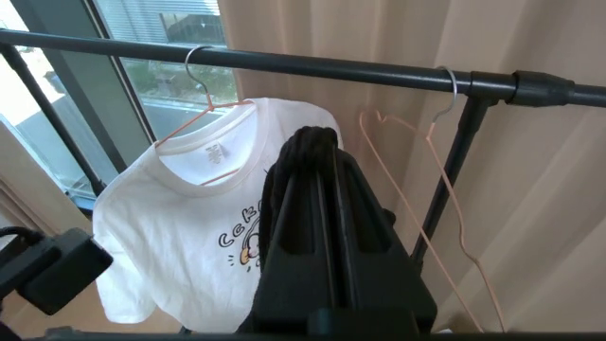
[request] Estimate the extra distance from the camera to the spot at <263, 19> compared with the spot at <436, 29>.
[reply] The spot at <263, 19> sits 7.6 centimeters further back.
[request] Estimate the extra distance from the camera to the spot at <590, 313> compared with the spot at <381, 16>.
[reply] The spot at <590, 313> sits 33.2 centimeters further back.
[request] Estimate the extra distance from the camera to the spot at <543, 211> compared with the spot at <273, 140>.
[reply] The spot at <543, 211> sits 13.8 centimeters further back.
